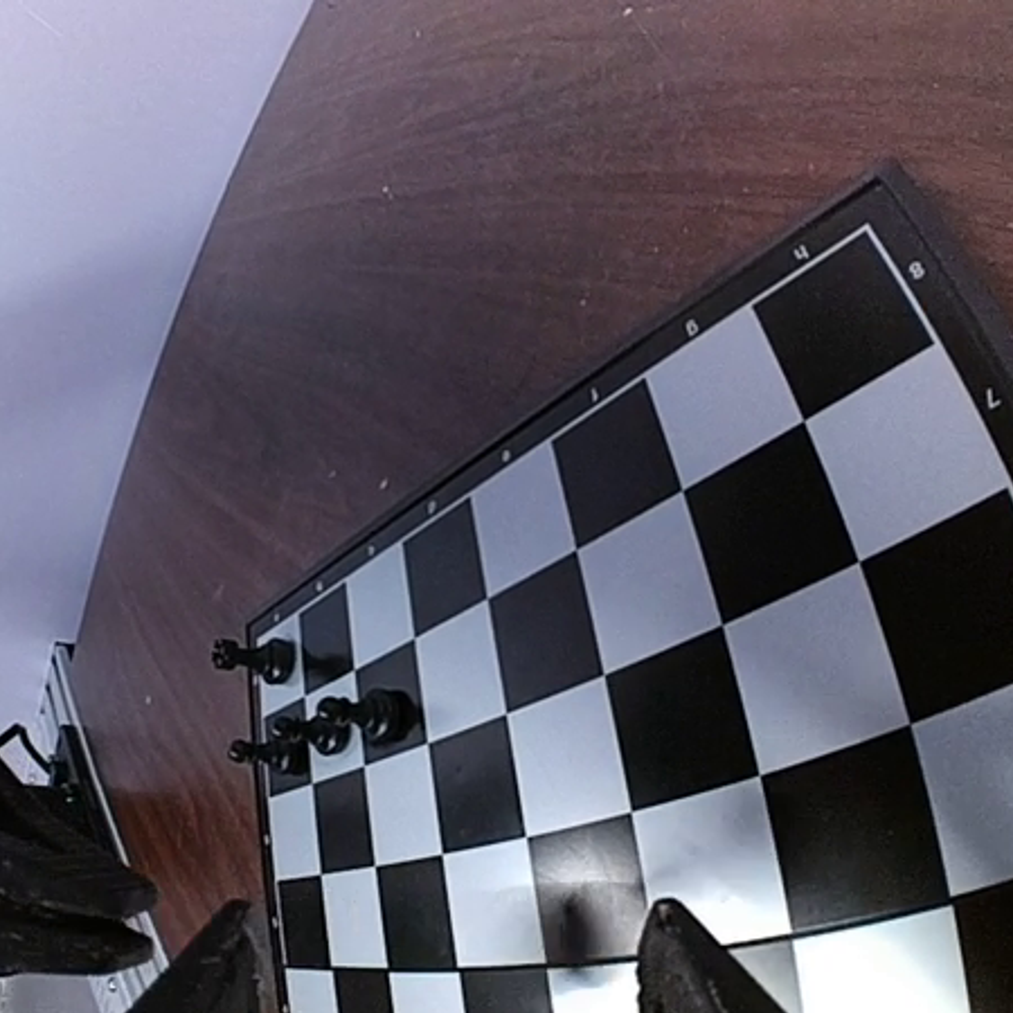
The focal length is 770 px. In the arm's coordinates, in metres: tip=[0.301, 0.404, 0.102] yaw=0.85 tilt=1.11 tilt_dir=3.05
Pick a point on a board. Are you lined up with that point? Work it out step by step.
Board: at (759, 640)
Going straight down, the gripper lands at: (718, 891)
Offset right in the image ≈ 0.015 m
Offset up in the image ≈ 0.048 m
Image right, in the arm's axes = (cos(yaw), sin(yaw)) = (cos(0.85), sin(0.85)) = (0.660, 0.751)
Image up, in the arm's axes = (-sin(yaw), cos(yaw)) = (-0.751, 0.660)
Move = offset right × image right + offset up × image up = 0.015 × (0.660, 0.751) + 0.048 × (-0.751, 0.660) = (-0.026, 0.043) m
Target = tip + move = (0.301, 0.404) + (-0.026, 0.043) = (0.275, 0.447) m
Distance to move = √((-0.026)² + 0.043²) = 0.050 m
Lined up (within 0.02 m)? 0.050 ≥ 0.02, so no
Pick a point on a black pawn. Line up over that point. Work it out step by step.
Black pawn: at (271, 662)
Going straight down, the gripper lands at: (718, 891)
Offset right in the image ≈ -0.165 m
Offset up in the image ≈ 0.077 m
Image right, in the arm's axes = (cos(yaw), sin(yaw)) = (cos(0.85), sin(0.85)) = (0.660, 0.751)
Image up, in the arm's axes = (-sin(yaw), cos(yaw)) = (-0.751, 0.660)
Move = offset right × image right + offset up × image up = -0.165 × (0.660, 0.751) + 0.077 × (-0.751, 0.660) = (-0.167, -0.073) m
Target = tip + move = (0.301, 0.404) + (-0.167, -0.073) = (0.134, 0.331) m
Distance to move = √((-0.167)² + (-0.073)²) = 0.182 m
Lined up to begin with (within 0.02 m)? 0.182 ≥ 0.02, so no
